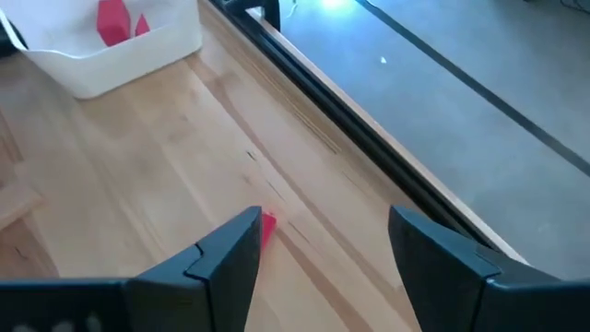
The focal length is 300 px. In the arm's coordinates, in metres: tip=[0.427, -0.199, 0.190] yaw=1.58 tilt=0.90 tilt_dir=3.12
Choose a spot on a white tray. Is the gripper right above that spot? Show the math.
White tray: at (90, 67)
Where the gripper would land: (303, 295)
Offset right in the image ≈ -0.246 m
Offset up in the image ≈ 0.229 m
Image right, in the arm's axes = (cos(yaw), sin(yaw)) = (cos(1.58), sin(1.58)) = (-0.009, 1.000)
Image up, in the arm's axes = (-sin(yaw), cos(yaw)) = (-1.000, -0.009)
Move = offset right × image right + offset up × image up = -0.246 × (-0.009, 1.000) + 0.229 × (-1.000, -0.009) = (-0.227, -0.248) m
New position = tip + move = (0.427, -0.199) + (-0.227, -0.248) = (0.200, -0.447) m
Length of the move = √((-0.227)² + (-0.248)²) = 0.336 m
Lined up (within 0.02 m)? 0.336 ≥ 0.02, so no
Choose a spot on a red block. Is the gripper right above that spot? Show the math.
Red block: at (113, 21)
Where the gripper would land: (303, 295)
Offset right in the image ≈ -0.254 m
Offset up in the image ≈ 0.325 m
Image right, in the arm's axes = (cos(yaw), sin(yaw)) = (cos(1.58), sin(1.58)) = (-0.009, 1.000)
Image up, in the arm's axes = (-sin(yaw), cos(yaw)) = (-1.000, -0.009)
Move = offset right × image right + offset up × image up = -0.254 × (-0.009, 1.000) + 0.325 × (-1.000, -0.009) = (-0.323, -0.257) m
New position = tip + move = (0.427, -0.199) + (-0.323, -0.257) = (0.104, -0.456) m
Length of the move = √((-0.323)² + (-0.257)²) = 0.413 m
Lined up (within 0.02 m)? 0.413 ≥ 0.02, so no
